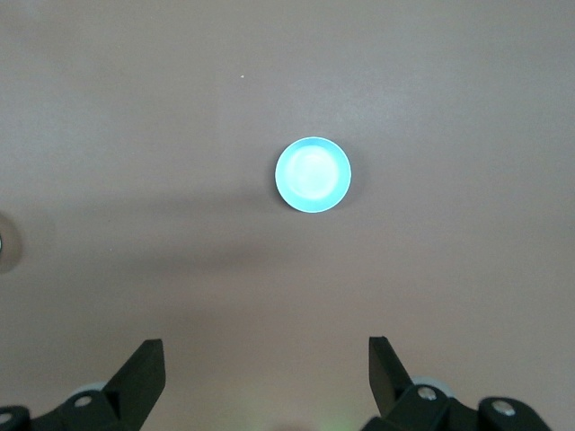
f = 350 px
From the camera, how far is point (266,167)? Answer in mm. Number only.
595

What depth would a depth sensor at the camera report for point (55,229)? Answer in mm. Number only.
618

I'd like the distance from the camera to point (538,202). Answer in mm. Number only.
605

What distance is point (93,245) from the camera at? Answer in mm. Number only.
624

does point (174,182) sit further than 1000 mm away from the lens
No

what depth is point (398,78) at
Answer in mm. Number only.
565

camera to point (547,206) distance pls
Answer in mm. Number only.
606

